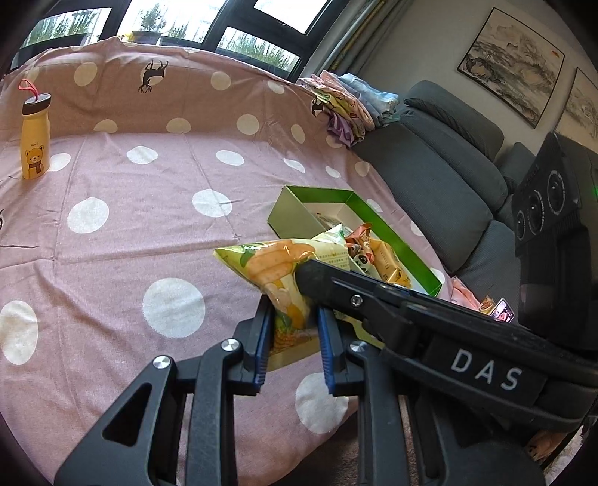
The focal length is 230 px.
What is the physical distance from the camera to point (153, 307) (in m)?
0.188

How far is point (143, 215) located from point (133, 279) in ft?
0.348

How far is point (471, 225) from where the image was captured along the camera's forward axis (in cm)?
70.6

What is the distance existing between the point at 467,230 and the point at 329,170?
0.575 metres

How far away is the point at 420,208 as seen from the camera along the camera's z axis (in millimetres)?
766

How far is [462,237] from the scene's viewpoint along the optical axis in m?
0.712

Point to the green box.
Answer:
(392, 239)

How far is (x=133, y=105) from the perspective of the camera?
369mm

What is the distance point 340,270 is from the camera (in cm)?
9.9

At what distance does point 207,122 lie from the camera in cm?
52.1

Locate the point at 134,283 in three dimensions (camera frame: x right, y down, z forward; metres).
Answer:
(-0.174, 0.041, 0.194)

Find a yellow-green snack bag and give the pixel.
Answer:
[269,261]

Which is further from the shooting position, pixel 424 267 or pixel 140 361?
pixel 424 267

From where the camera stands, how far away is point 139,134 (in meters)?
0.384

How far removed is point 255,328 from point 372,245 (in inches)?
11.06

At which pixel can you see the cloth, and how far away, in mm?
(130,243), 222 mm

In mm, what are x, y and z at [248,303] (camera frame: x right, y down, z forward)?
(-58, 66, 249)

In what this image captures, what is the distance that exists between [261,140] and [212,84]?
22.6 cm

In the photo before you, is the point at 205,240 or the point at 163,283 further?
the point at 205,240

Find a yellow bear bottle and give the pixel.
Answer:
(34, 142)

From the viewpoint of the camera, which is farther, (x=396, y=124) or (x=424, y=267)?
(x=396, y=124)

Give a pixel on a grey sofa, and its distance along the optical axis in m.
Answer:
[448, 168], 0.801 m
